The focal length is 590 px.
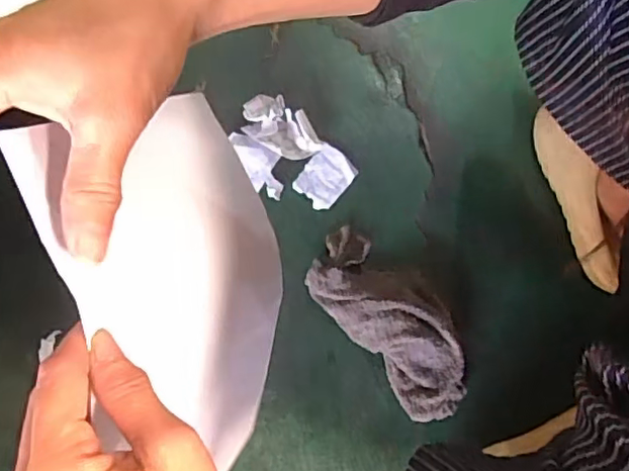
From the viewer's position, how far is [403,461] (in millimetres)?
595

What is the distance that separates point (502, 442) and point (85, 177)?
0.52m

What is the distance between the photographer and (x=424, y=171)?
69.9cm

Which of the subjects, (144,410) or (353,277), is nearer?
(144,410)

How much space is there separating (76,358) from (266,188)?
1.517ft

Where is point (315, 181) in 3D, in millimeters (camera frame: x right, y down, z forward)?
(1, -63, 681)

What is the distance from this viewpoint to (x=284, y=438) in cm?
59.7

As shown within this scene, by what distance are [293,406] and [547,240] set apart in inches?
13.16

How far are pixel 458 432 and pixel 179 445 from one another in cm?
44.7

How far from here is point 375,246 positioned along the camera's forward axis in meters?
0.66

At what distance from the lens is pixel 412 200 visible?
0.69 metres

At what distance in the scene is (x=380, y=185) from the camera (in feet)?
2.27

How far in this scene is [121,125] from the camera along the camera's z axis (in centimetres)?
20.7

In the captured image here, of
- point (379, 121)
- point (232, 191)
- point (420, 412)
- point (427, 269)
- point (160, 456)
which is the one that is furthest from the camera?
point (379, 121)

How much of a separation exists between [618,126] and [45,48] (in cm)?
48.2

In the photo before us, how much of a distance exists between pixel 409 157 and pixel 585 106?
0.21 m

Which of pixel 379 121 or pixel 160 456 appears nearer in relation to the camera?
pixel 160 456

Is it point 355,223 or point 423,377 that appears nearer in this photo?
point 423,377

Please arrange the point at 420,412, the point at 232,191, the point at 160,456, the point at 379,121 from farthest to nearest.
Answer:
the point at 379,121
the point at 420,412
the point at 232,191
the point at 160,456

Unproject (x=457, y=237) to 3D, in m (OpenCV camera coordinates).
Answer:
(0.163, 0.002, 0.669)

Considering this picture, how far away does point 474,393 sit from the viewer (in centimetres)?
61.0

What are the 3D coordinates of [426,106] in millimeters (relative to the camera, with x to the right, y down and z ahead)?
(137, -158, 721)

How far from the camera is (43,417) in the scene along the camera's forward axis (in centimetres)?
20.6
